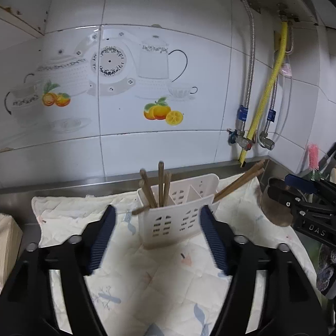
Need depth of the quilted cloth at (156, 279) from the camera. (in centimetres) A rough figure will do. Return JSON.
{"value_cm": 27}

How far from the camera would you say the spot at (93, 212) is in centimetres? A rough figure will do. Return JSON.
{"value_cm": 36}

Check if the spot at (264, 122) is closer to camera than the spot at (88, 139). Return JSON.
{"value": false}

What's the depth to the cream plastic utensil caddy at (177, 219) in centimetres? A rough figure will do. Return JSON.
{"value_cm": 31}

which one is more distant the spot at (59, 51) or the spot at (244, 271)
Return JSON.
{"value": "spot at (59, 51)"}

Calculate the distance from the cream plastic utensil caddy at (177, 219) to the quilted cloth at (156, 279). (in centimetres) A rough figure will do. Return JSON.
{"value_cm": 14}

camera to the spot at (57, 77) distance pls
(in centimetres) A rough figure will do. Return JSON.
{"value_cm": 22}

